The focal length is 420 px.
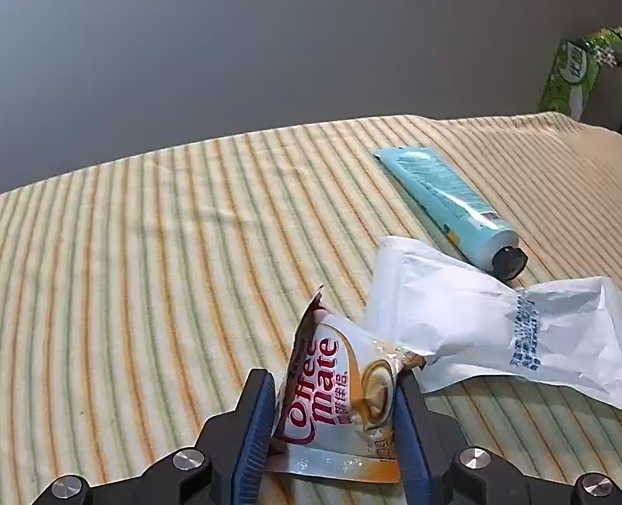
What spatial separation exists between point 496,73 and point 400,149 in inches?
22.79

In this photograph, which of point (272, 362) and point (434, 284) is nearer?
point (272, 362)

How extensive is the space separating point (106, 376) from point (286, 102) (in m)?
0.54

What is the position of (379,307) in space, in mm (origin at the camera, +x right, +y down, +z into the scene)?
(26, 21, 158)

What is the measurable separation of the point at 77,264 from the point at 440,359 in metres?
0.15

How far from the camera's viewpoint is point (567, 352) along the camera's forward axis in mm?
140

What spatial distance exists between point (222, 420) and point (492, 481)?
0.07m

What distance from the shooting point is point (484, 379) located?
0.14 m

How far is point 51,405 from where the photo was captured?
0.12 m

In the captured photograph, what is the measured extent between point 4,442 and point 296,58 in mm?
570

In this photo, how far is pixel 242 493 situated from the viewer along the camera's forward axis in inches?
2.91

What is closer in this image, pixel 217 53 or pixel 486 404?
pixel 486 404

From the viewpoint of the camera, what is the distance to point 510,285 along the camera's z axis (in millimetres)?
176

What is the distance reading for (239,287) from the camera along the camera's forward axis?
0.528 feet

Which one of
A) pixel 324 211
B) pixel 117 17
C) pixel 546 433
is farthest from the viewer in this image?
pixel 117 17

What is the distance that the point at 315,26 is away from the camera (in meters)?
0.53

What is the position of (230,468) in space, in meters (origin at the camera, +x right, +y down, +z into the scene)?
(-0.017, 0.045, 0.077)

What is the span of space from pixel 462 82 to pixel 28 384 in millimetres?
736

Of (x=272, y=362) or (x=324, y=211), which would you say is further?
(x=324, y=211)

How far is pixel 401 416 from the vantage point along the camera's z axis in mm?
102

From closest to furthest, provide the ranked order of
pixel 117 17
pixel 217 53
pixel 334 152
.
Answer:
1. pixel 334 152
2. pixel 117 17
3. pixel 217 53

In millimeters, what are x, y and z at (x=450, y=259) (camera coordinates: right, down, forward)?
(60, 3, 172)

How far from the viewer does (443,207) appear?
196 mm
